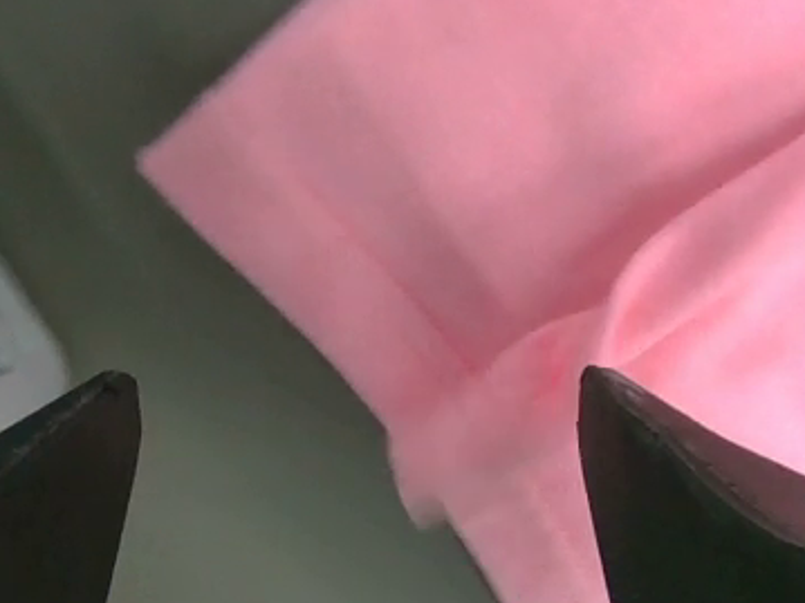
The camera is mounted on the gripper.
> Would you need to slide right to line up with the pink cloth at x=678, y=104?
yep
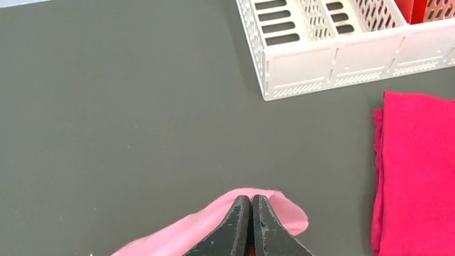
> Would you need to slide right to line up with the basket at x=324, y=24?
yep
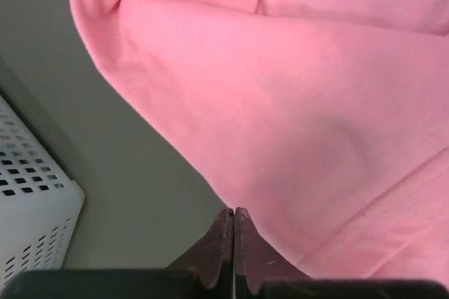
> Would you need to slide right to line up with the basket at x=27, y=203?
nope
